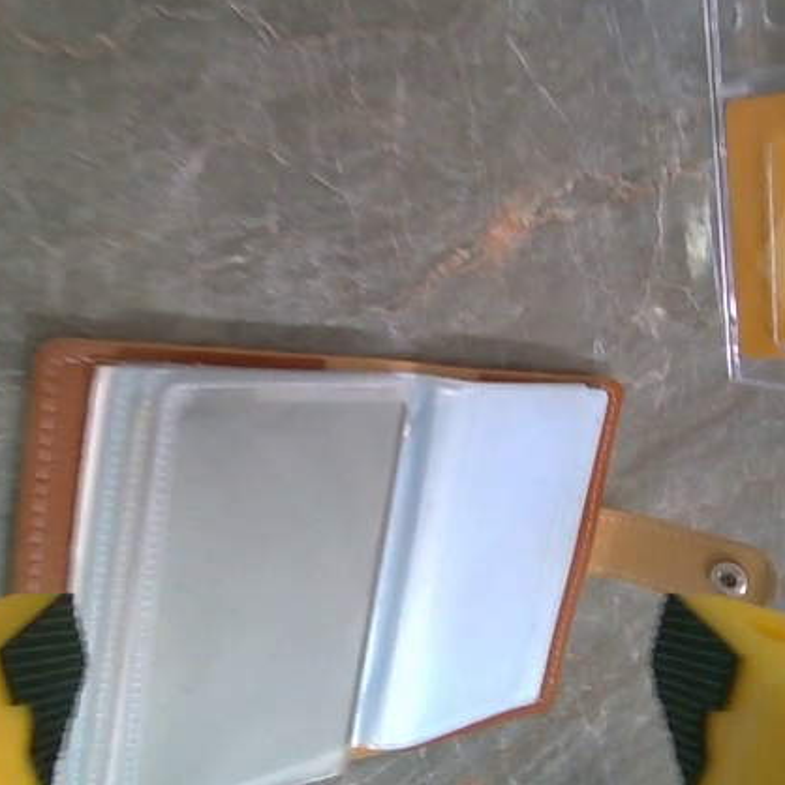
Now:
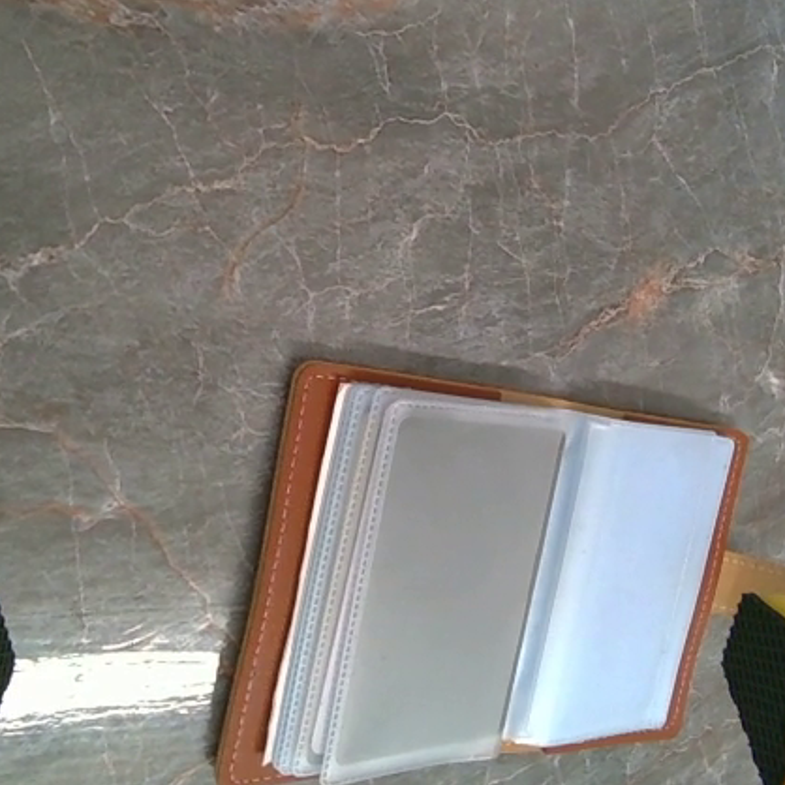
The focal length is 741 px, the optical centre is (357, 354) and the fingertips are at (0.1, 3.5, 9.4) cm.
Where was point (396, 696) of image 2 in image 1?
[210, 731]
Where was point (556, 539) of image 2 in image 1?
[403, 524]
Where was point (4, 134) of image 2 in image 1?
out of view
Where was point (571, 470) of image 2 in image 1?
[417, 444]
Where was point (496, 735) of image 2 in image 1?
[343, 747]
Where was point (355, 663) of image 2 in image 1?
[149, 706]
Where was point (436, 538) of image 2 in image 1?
[245, 545]
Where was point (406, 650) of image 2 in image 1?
[218, 678]
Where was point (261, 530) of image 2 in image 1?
[9, 559]
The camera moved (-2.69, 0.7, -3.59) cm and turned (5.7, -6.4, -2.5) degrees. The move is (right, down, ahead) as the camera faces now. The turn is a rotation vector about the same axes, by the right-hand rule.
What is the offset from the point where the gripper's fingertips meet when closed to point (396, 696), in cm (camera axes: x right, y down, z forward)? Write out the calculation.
Same point in image 1: (210, 731)
Lens distortion: small
With the camera's turn undone = (210, 731) rotated by (-5.7, 6.4, 2.5) degrees = (270, 816)
Shift in x = 270 - 396 = -126 px
Pixels from centre = 270 - 357 = -87 px
Depth = (focal length · move right - pixels from centre · move ahead) / shift = (741 · (-2.69) - (-87) · (-3.59)) / (-126) = (-1993.29 - 312.33) / (-126) = -2305.62 / (-126) = 18.3 cm
Right of the camera = (x - centre x) · depth / focal length = (396 - 357) · 18.3 / 741 = 1.0 cm
Down from the camera = (y - centre y) · depth / focal length = (696 - 354) · 18.3 / 741 = 8.4 cm
From the fingertips = (right, down, depth) - fingertips = (1.0, 8.4, 18.3) - (0.1, 3.5, 9.4) = (0.9, 4.9, 8.9) cm
Would closing now pinch that exact spot? no
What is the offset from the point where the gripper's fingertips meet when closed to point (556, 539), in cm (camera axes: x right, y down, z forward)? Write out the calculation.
Same point in image 1: (403, 524)
Lens distortion: small
With the camera's turn undone = (403, 524) rotated by (-5.7, 6.4, 2.5) degrees = (480, 610)
Shift in x = 480 - 556 = -76 px
Pixels from centre = 480 - 357 = 123 px
Depth = (focal length · move right - pixels from centre · move ahead) / shift = (741 · (-2.69) - 123 · (-3.59)) / (-76) = (-1993.29 - (-441.57)) / (-76) = -1551.72 / (-76) = 20.4 cm
Right of the camera = (x - centre x) · depth / focal length = (556 - 357) · 20.4 / 741 = 5.5 cm
Down from the camera = (y - centre y) · depth / focal length = (539 - 354) · 20.4 / 741 = 5.1 cm
From the fingertips = (right, down, depth) - fingertips = (5.5, 5.1, 20.4) - (0.1, 3.5, 9.4) = (5.4, 1.6, 11.0) cm
Would closing now pinch that exact spot? no
